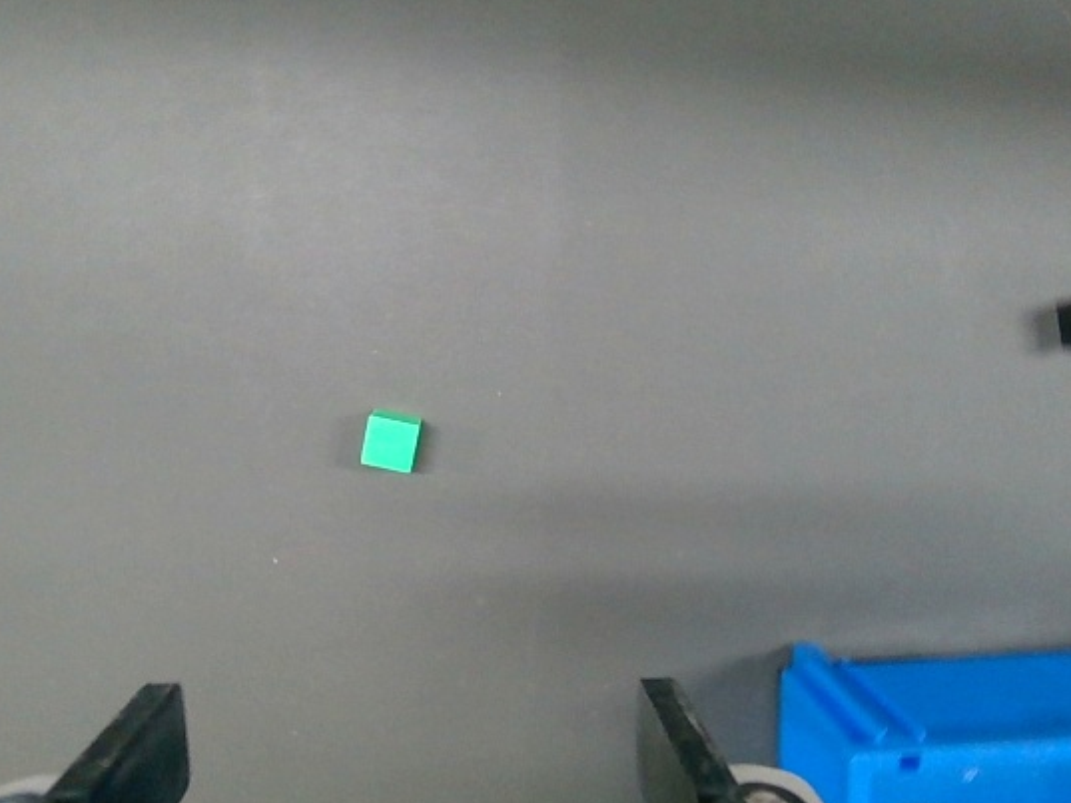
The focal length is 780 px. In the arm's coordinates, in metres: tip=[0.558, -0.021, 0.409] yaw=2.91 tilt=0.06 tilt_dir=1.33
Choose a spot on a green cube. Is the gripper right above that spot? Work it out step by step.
Green cube: pixel (391, 433)
Spot straight below the gripper: (450, 440)
Offset right in the picture: about -0.042 m
Offset up in the picture: about 0.009 m
Picture right, in the arm's axes = (cos(yaw), sin(yaw)) = (cos(2.91), sin(2.91)) = (-0.973, 0.230)
Picture up, in the arm's axes = (-sin(yaw), cos(yaw)) = (-0.230, -0.973)
Move = offset right * picture right + offset up * picture up = -0.042 * (-0.973, 0.230) + 0.009 * (-0.230, -0.973) = (0.039, -0.018) m
New position = tip + move = (0.558, -0.021) + (0.039, -0.018) = (0.597, -0.039) m
Distance to move = sqrt(0.039^2 + (-0.018)^2) = 0.043 m
Lined up (within 0.02 m)? 0.043 >= 0.02, so no
